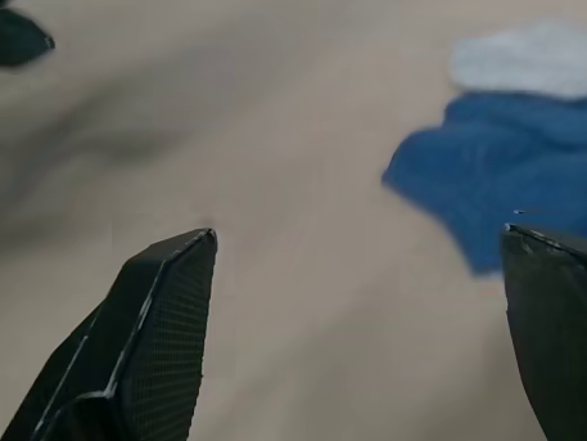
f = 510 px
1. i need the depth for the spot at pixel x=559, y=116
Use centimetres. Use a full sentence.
From where the picture was taken, the spot at pixel x=559, y=116 is about 22.5 cm away.
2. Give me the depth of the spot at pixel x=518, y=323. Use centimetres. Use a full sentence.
Along the camera's viewing axis, the spot at pixel x=518, y=323 is 8.9 cm out.
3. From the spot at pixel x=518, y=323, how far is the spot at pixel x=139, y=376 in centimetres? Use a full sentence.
Going straight from the spot at pixel x=518, y=323 to the spot at pixel x=139, y=376 covers 6.4 cm.
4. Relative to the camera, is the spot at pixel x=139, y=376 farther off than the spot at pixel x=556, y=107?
nope
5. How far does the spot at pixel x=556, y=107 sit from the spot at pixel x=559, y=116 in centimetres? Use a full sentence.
As the crow flies, the spot at pixel x=559, y=116 to the spot at pixel x=556, y=107 is 0.9 cm.
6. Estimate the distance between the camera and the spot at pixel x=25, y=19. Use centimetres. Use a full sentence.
Judging by eye, the spot at pixel x=25, y=19 is 21.2 cm from the camera.
